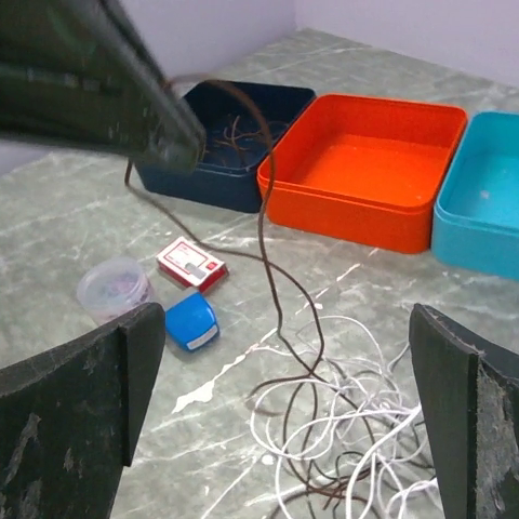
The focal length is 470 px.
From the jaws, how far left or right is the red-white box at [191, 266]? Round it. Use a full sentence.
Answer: The lateral move that lines the hand up with the red-white box is 0.11 m to the left.
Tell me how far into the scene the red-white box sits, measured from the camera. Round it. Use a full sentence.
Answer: The range from the camera to the red-white box is 0.46 m.
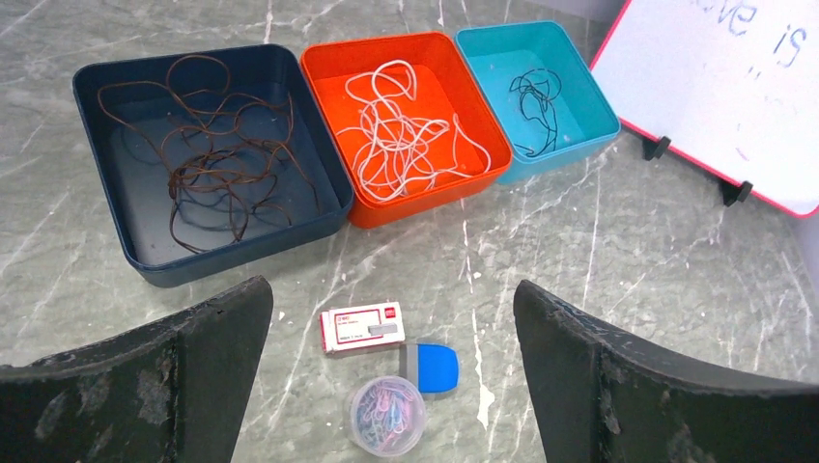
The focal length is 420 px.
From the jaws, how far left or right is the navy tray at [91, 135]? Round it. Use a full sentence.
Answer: The lateral move that lines the hand up with the navy tray at [91, 135] is 0.24 m to the left.
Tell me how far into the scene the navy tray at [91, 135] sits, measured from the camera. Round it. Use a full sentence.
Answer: The range from the camera to the navy tray at [91, 135] is 0.32 m.
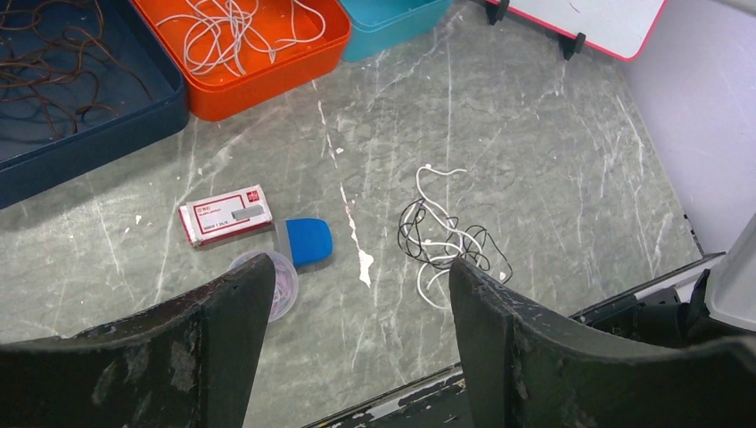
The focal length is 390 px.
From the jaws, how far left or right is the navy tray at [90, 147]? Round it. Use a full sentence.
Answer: The lateral move that lines the hand up with the navy tray at [90, 147] is 0.22 m to the left.
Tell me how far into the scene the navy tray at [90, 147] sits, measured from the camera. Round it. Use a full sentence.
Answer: The range from the camera to the navy tray at [90, 147] is 0.30 m.
